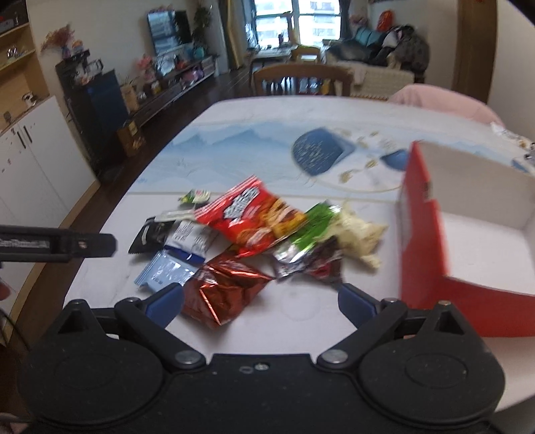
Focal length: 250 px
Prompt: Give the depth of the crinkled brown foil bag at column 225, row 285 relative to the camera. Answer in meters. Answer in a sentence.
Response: From where the picture was taken, the crinkled brown foil bag at column 225, row 285 is about 0.233 meters away.

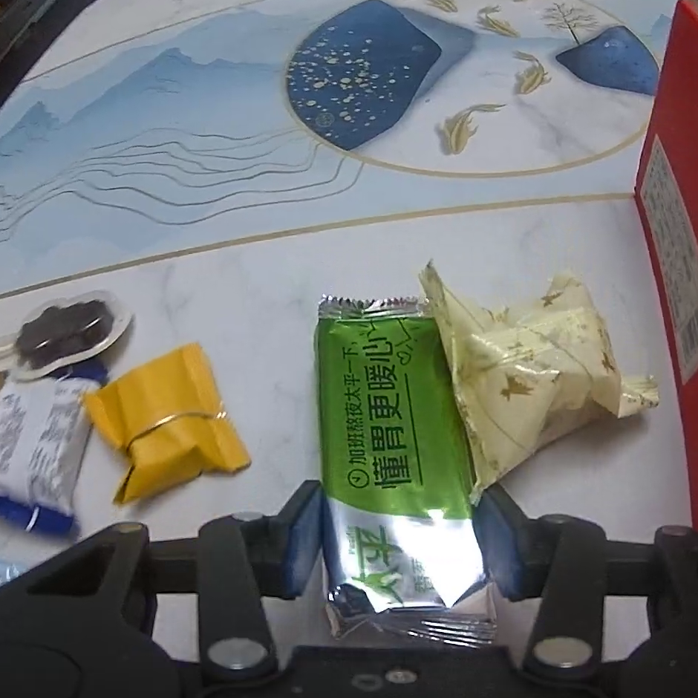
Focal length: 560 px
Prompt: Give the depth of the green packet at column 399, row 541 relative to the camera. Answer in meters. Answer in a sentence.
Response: From where the picture was taken, the green packet at column 399, row 541 is about 0.129 meters away.

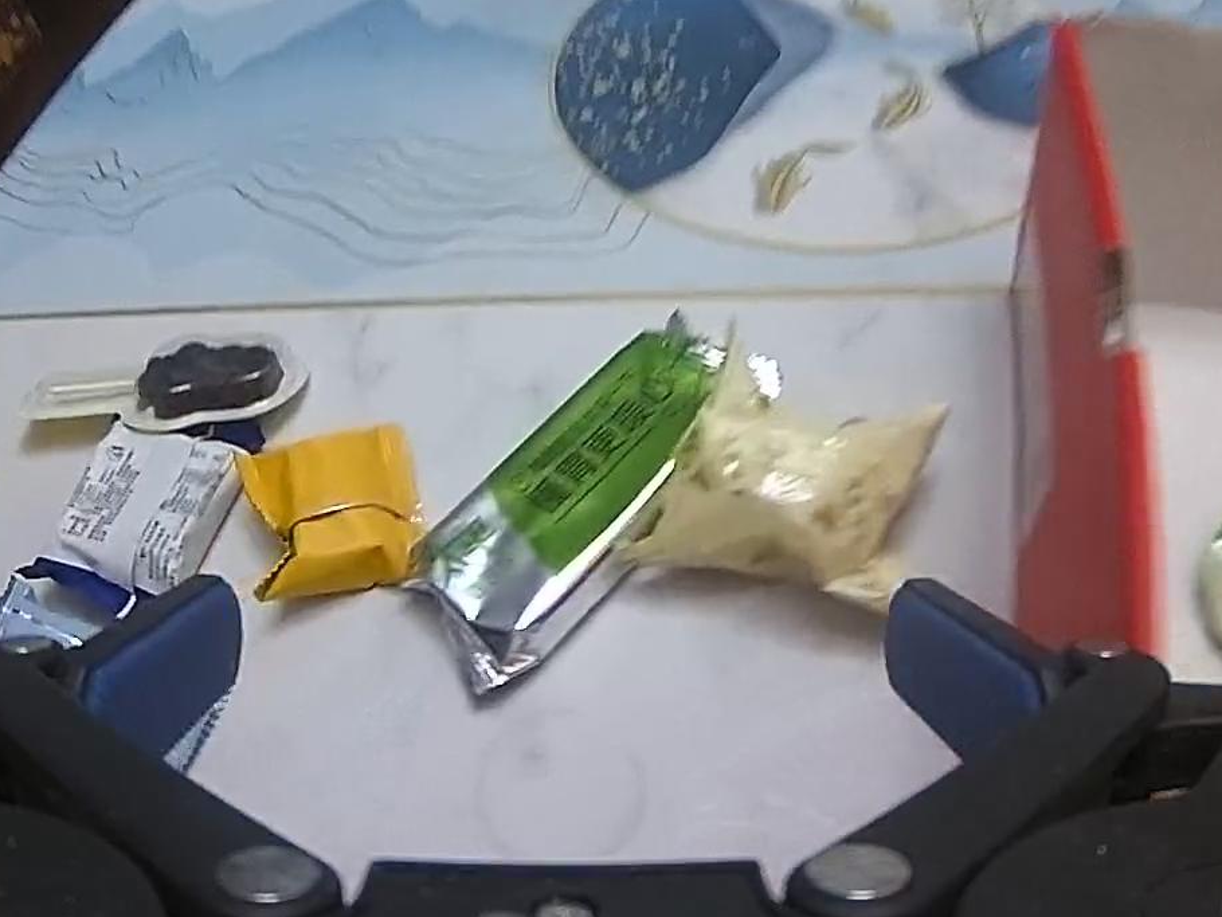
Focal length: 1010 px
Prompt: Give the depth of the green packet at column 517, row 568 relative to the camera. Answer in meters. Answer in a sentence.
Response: From where the picture was taken, the green packet at column 517, row 568 is about 0.265 meters away.

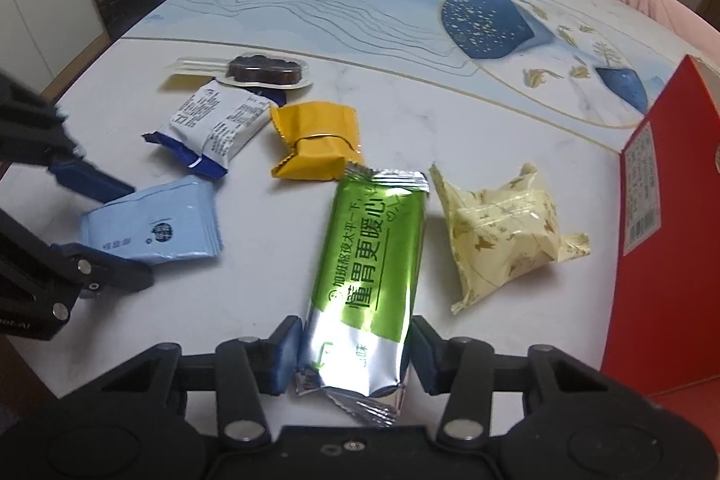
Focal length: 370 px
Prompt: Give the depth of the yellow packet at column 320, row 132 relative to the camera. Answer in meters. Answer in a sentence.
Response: From where the picture was taken, the yellow packet at column 320, row 132 is about 0.201 meters away.

